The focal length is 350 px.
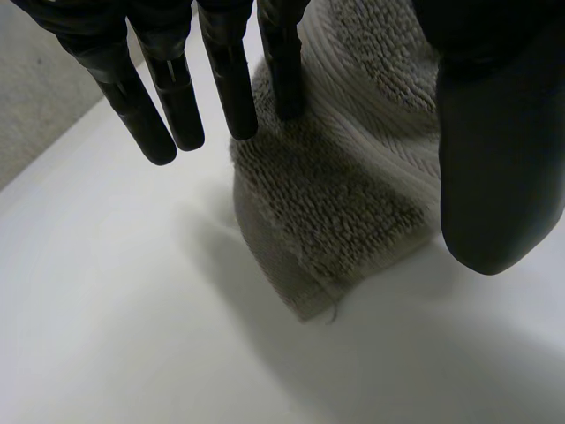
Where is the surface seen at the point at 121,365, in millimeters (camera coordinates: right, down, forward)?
(-89, 83, 190)

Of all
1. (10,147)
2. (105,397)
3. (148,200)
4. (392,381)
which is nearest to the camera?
(392,381)

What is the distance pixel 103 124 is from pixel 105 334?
0.377 meters

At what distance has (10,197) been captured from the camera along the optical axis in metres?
0.520

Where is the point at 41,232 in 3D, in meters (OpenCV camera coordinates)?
(-0.248, 0.018, 0.352)

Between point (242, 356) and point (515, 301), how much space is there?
12.6 cm

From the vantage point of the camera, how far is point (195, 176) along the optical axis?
26.9cm

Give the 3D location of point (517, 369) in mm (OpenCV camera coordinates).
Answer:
(90, 60, 132)

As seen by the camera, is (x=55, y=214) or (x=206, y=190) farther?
(x=55, y=214)

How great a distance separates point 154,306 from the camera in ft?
0.675

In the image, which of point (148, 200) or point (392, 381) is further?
point (148, 200)

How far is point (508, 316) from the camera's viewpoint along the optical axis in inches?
5.68

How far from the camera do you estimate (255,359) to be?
0.166 metres

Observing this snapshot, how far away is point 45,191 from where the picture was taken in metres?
0.433

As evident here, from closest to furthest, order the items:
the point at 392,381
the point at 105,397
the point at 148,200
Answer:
1. the point at 392,381
2. the point at 105,397
3. the point at 148,200

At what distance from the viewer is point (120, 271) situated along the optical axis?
23.6cm

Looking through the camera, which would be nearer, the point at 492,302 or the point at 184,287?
the point at 492,302

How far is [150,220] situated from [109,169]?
142 mm

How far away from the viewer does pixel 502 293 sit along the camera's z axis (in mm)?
150

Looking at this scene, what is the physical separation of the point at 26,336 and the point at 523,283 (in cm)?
31.1

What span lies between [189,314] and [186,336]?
0.039ft

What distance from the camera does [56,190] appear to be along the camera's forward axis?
16.15 inches

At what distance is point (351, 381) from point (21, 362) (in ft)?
0.728
